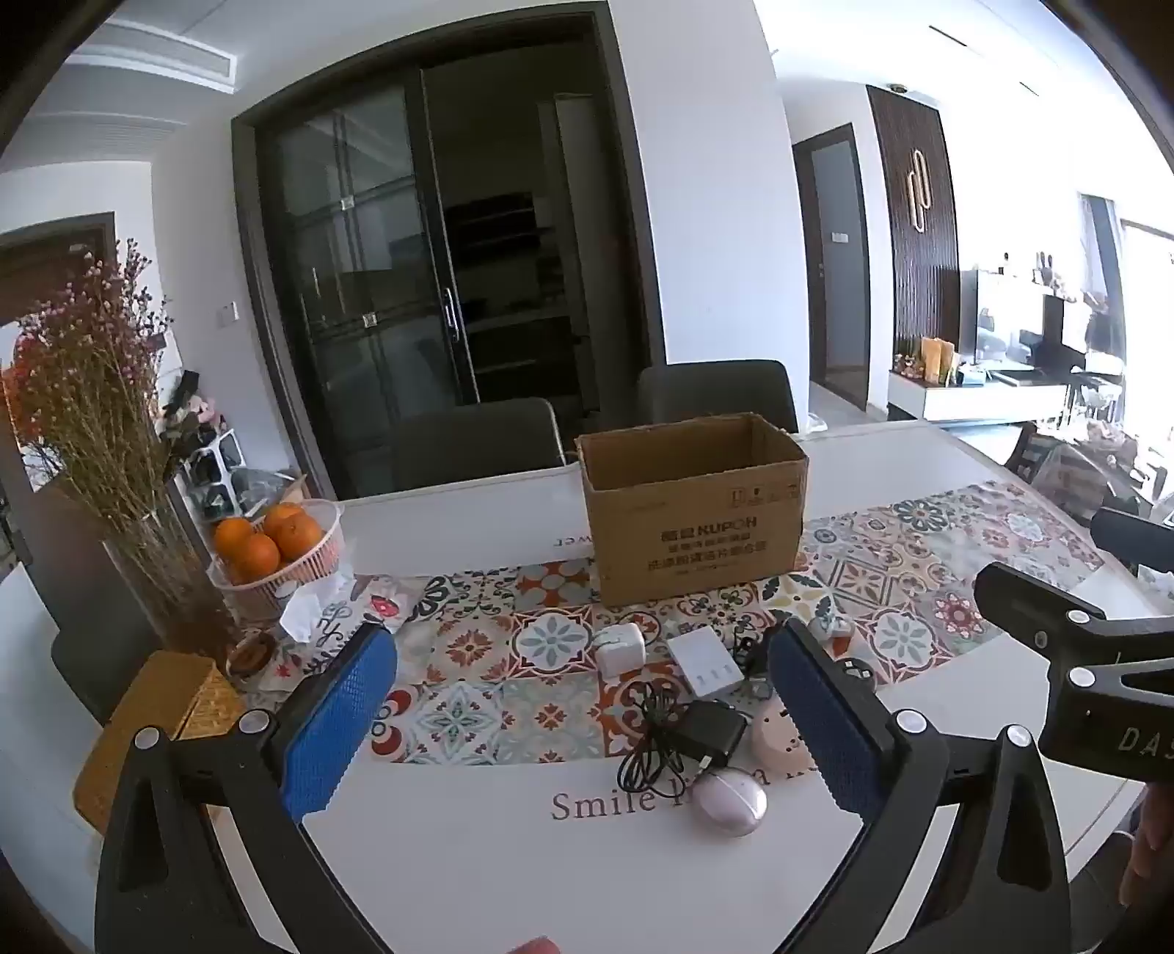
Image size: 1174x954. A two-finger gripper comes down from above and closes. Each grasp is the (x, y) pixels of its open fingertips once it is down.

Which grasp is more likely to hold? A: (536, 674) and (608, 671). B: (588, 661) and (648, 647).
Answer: B

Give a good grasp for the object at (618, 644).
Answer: [[580, 665], [657, 645]]

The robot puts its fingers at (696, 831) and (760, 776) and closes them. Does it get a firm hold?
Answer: Yes

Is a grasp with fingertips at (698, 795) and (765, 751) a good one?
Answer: No

